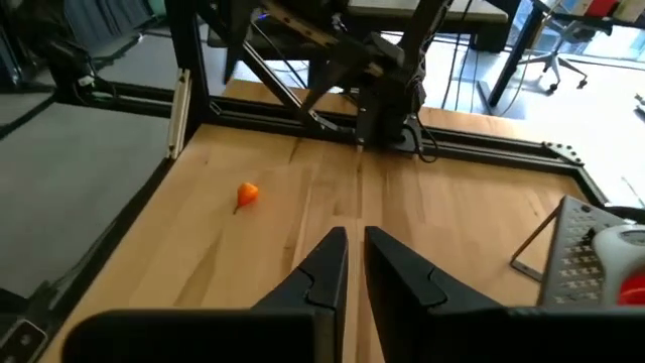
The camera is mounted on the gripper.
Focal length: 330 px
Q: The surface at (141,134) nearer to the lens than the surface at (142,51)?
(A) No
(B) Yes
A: (B)
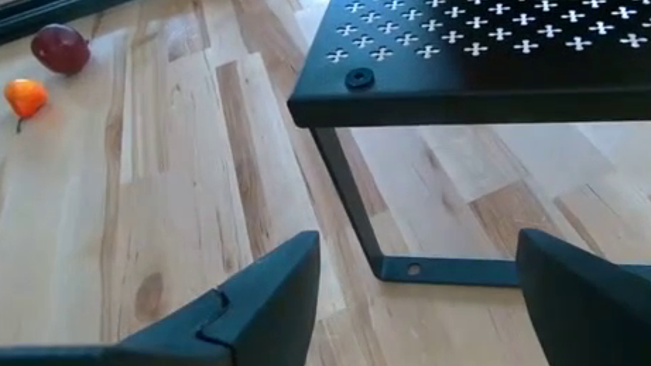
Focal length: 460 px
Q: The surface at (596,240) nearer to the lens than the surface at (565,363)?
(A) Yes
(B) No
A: (B)
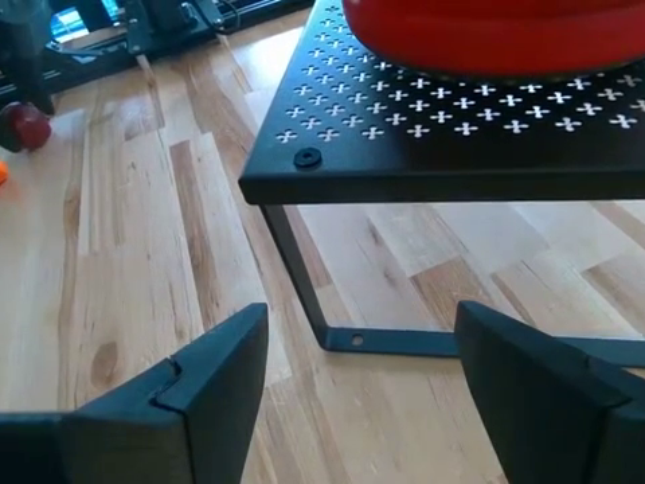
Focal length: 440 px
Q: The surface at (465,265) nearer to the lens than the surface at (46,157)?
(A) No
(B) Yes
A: (B)
